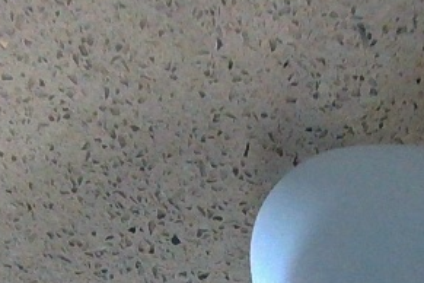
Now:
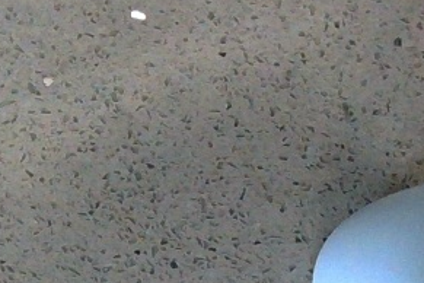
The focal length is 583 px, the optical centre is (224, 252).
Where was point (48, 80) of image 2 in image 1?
[5, 40]
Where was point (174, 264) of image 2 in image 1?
[175, 240]
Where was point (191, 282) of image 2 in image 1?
[198, 258]
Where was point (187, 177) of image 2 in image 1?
[179, 136]
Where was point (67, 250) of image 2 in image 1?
[53, 235]
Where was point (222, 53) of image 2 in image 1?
out of view
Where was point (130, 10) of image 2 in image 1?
out of view
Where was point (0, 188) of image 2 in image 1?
out of view
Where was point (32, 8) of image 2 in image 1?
out of view
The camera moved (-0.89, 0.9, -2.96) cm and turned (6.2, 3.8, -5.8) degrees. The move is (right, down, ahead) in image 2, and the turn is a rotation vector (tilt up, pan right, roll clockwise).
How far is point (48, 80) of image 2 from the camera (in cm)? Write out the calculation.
Match in image 1: (5, 40)
Lens distortion: small
Corrected for the turn = (5, 40) rotated by (-6.2, -3.8, 5.8) degrees = (-12, 82)
Disparity in x = -12 - 48 = -60 px
Pixels from centre = -12 - 224 = -236 px
Depth = (focal length * move right - pixels from centre * move ahead) / disparity = (583 * (-0.89) - (-236) * (-2.96)) / (-60) = (-518.87 - 698.56) / (-60) = -1217.43 / (-60) = 20.3 cm
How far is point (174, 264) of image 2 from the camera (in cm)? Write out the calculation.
Match in image 1: (175, 240)
Lens distortion: small
Corrected for the turn = (175, 240) rotated by (-6.2, -3.8, 5.8) degrees = (134, 296)
Disparity in x = 134 - 174 = -40 px
Pixels from centre = 134 - 224 = -90 px
Depth = (focal length * move right - pixels from centre * move ahead) / disparity = (583 * (-0.89) - (-90) * (-2.96)) / (-40) = (-518.87 - 266.4) / (-40) = -785.27 / (-40) = 19.6 cm
